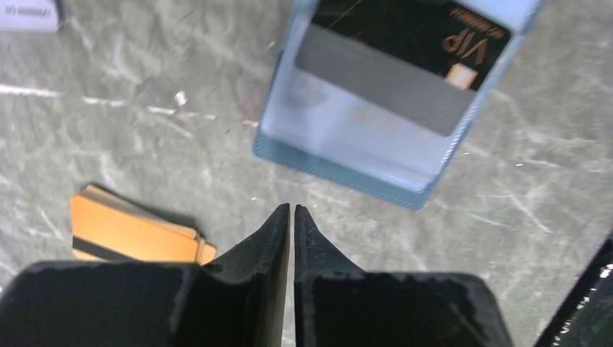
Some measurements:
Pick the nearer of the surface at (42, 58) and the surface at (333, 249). That's the surface at (333, 249).
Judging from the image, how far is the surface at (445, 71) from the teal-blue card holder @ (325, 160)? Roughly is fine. They're about 7 centimetres apart.
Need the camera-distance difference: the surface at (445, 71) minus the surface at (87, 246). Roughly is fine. -8 centimetres.
